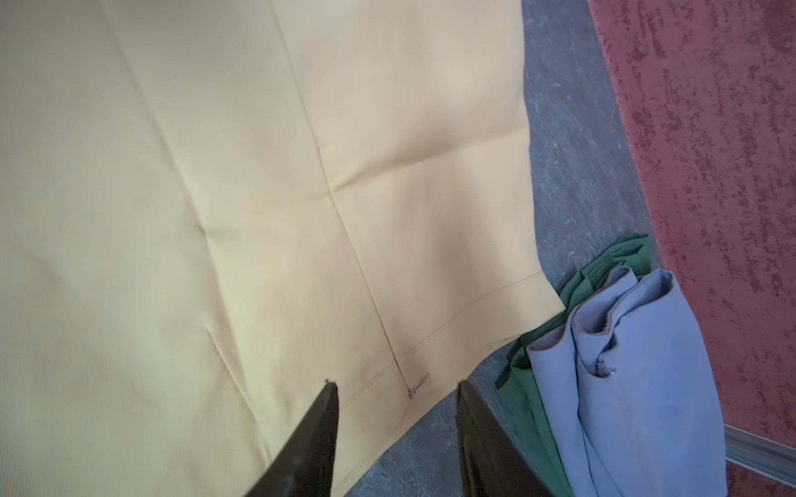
(1) The dark green skirt near <533, 422> on the left side of the tool? Reply YES or NO.
Solution: NO
(2) How far should the end effector advance along its axis to be level with the dark green skirt near <533, 422> (centimetres)?
Solution: About 9.4 cm
